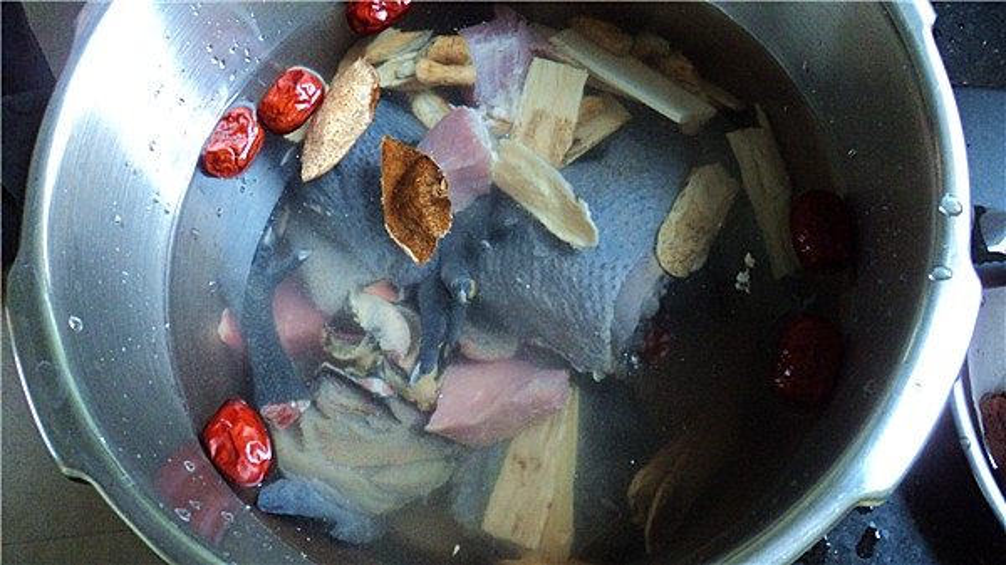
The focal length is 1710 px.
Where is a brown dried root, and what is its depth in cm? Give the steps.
Pixel: (676, 482)
Edges: (646, 549), (721, 418)
Apparent size = √((721 - 646)² + (549 - 418)²) = 151 px
Actual size ≈ 4.7 cm
Depth = focal length · actual size / apparent size = 1710 · 4.7 / 151 = 53.2 cm
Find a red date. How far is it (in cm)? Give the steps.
Pixel: (807, 361)
Edges: (798, 403), (815, 316)
Apparent size = √((815 - 798)² + (403 - 316)²) = 89 px
Actual size ≈ 2.7 cm
Depth = focal length · actual size / apparent size = 1710 · 2.7 / 89 = 51.9 cm
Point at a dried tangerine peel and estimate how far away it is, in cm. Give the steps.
Pixel: (413, 200)
Edges: (396, 139), (428, 259)
Apparent size = √((428 - 396)² + (259 - 139)²) = 124 px
Actual size ≈ 4.0 cm
Depth = focal length · actual size / apparent size = 1710 · 4.0 / 124 = 55.2 cm
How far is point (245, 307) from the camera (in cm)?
56.6
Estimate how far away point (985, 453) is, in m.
0.522
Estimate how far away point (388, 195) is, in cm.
56.2
